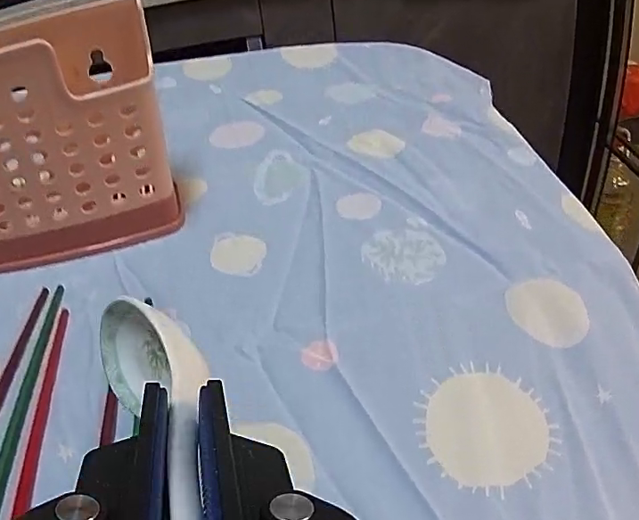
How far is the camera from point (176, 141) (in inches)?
17.52

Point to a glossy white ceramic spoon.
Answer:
(147, 358)

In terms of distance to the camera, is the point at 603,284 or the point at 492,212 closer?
the point at 603,284

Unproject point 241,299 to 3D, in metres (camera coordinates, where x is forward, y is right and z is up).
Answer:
(0.301, -0.042, -0.021)

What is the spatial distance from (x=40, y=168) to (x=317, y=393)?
204 millimetres

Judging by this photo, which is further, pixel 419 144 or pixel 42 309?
pixel 419 144

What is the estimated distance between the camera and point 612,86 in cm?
97.7

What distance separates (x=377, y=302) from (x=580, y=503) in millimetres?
150

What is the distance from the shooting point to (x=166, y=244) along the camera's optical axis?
0.339 metres

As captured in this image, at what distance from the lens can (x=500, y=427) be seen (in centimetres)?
23.7

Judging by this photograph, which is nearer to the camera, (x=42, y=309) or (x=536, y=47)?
(x=42, y=309)

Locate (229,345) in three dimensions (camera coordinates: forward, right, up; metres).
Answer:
(0.275, -0.045, -0.043)

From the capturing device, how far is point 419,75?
1.763ft

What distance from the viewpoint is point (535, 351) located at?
0.270m

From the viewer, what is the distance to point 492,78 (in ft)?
3.271

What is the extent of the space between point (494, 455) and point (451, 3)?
85.9 centimetres

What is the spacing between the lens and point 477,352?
0.270 metres

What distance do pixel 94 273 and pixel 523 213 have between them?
11.13 inches
